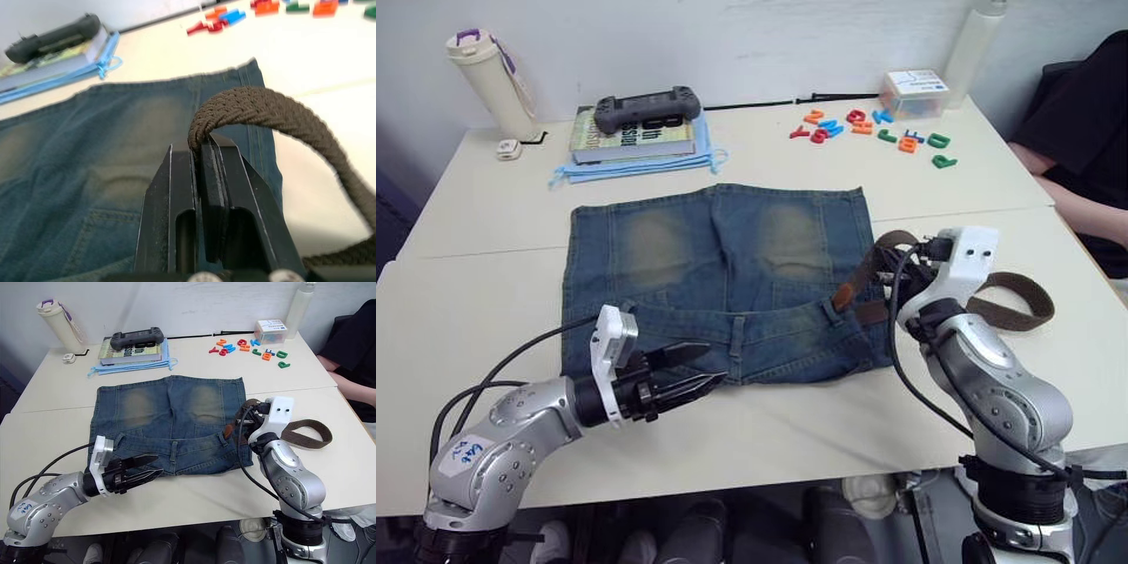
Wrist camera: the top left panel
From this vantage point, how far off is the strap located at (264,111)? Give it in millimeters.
Approximately 75 millimeters.
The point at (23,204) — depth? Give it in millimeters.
247 millimeters or so.
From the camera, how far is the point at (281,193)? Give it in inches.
About 7.0 inches from the camera.
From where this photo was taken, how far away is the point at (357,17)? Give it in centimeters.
Its depth is about 33.3 centimeters.
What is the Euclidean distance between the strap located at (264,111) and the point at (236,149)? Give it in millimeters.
Just about 15 millimeters.
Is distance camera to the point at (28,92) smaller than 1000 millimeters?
Yep
